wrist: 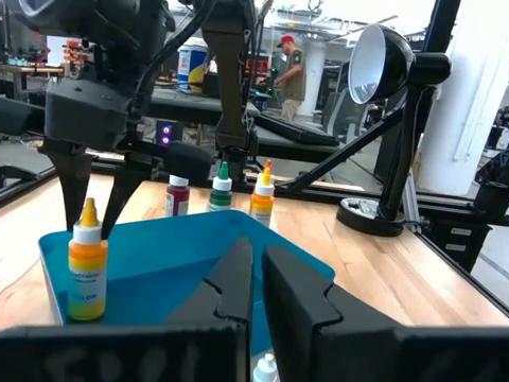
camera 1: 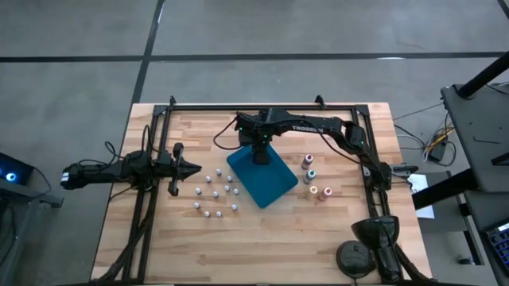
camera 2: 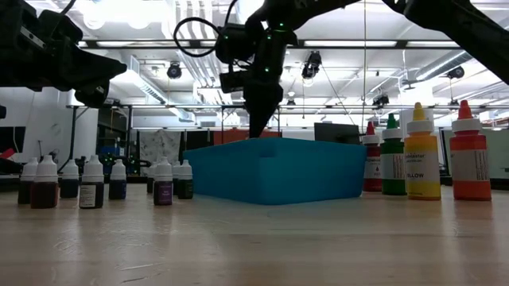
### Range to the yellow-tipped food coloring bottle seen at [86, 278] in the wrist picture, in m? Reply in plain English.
I'd estimate 0.32m.

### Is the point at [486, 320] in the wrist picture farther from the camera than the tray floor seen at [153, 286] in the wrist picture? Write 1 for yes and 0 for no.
1

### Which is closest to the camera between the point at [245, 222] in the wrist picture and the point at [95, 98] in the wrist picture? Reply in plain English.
The closer one is the point at [95, 98] in the wrist picture.

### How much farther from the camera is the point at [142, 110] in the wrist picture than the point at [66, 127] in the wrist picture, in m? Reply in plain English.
Something like 0.04m.

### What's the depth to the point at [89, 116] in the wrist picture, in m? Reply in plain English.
That's 0.23m.

